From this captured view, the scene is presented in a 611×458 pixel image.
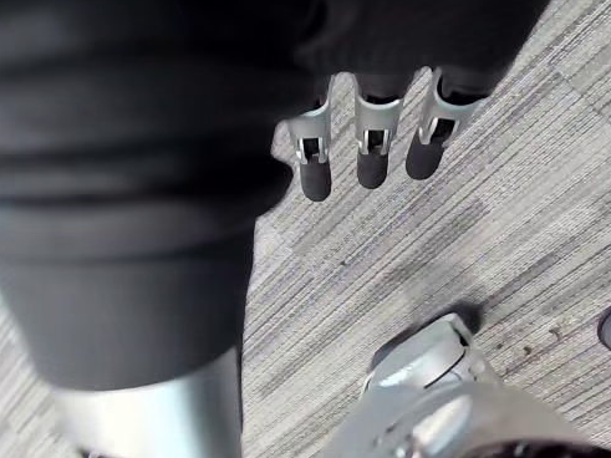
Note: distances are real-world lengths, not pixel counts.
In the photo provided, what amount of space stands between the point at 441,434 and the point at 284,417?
552 mm

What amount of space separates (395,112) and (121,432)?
13.6cm

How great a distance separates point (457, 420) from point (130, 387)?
0.123 metres

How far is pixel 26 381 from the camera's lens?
868mm

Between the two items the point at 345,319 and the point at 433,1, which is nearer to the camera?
the point at 433,1

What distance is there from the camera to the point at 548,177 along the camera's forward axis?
47.6 cm

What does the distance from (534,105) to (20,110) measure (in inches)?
22.02

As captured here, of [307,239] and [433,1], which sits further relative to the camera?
[307,239]

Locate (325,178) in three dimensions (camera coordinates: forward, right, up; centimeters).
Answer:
(18.0, 0.9, 2.3)

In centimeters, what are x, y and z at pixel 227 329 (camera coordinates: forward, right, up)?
(6.8, -1.4, -1.8)

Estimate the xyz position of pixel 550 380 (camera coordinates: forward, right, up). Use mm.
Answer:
(474, 327, -201)

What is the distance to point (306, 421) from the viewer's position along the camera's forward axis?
1.962ft

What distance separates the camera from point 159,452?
66 mm

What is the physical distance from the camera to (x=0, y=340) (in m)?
0.898

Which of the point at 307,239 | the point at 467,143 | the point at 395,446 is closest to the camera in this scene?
the point at 395,446

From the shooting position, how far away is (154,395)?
0.210 feet

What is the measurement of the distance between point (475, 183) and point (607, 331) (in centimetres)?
25.1

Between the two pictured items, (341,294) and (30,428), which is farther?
(30,428)

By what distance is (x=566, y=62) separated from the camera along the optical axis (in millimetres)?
471

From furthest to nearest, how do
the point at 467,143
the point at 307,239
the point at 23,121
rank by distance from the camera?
the point at 307,239
the point at 467,143
the point at 23,121

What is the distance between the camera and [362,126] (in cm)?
16.4

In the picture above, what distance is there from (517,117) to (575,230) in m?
0.162

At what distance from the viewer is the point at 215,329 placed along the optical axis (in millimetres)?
66
